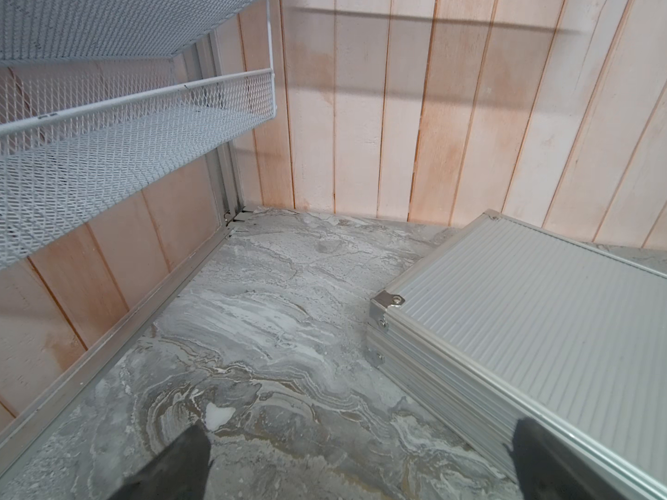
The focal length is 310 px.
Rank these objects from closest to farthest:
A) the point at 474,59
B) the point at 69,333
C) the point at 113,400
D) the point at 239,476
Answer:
the point at 239,476 < the point at 113,400 < the point at 69,333 < the point at 474,59

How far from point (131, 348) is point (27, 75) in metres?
0.199

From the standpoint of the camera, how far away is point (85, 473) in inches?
7.90

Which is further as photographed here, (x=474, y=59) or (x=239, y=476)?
(x=474, y=59)

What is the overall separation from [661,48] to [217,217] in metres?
0.569

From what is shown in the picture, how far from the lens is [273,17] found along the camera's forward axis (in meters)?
0.379

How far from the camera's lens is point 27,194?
15.5 centimetres

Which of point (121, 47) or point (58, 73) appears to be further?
point (121, 47)

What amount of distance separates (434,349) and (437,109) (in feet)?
1.027

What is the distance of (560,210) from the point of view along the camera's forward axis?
0.415 metres

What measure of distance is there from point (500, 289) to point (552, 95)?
0.932 feet

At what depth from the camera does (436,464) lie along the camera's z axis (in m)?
0.190

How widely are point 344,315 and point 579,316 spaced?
18.9 cm

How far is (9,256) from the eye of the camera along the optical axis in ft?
0.468

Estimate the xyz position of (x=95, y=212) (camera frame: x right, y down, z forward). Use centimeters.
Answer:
(-12.4, -1.8, 17.6)

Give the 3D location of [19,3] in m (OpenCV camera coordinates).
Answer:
(-0.160, -0.119, 0.180)

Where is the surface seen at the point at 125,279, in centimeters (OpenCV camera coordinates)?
(-21.5, 3.0, 34.6)

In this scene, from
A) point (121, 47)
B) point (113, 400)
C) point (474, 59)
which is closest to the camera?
point (113, 400)

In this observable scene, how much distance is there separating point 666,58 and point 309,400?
50.1 centimetres

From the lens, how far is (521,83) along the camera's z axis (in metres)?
0.355

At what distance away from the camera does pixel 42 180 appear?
0.529 feet

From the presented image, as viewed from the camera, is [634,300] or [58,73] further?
[58,73]

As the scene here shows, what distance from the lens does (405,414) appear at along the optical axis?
21.8 centimetres
